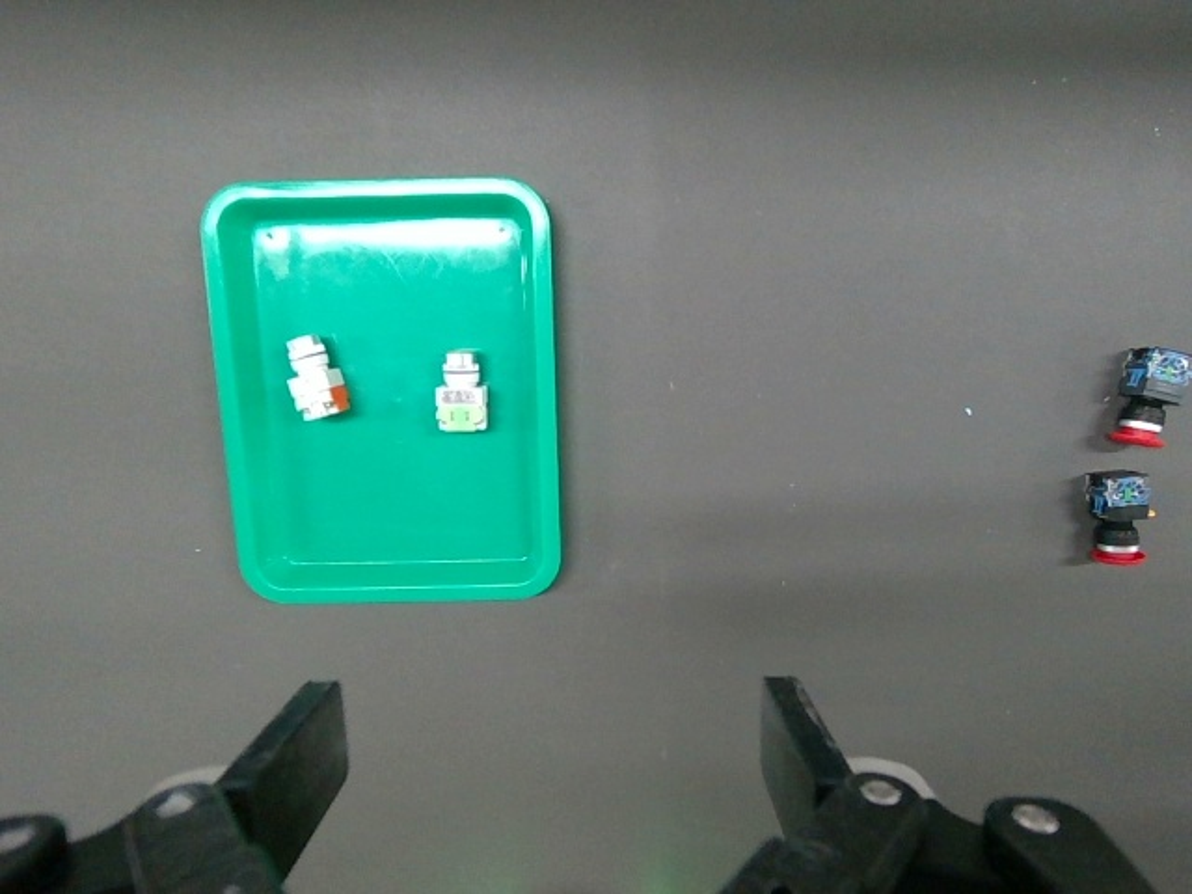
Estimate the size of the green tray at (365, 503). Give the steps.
Actual size ≈ 33.0 cm
Opposite edges: (374, 181), (388, 600)
Size in pixels = √((388 − 374)² + (600 − 181)²) = 419 px
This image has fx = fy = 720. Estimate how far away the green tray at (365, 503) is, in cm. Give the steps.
Depth = focal length × actual size / size in pixels = 720 × 33.0 / 419 = 56.7 cm
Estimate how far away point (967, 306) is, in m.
0.58
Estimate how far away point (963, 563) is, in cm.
62.2
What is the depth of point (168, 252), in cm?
56.8
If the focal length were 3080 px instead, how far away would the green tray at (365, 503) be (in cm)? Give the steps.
Depth = focal length × actual size / size in pixels = 3080 × 33.0 / 419 = 242.6 cm
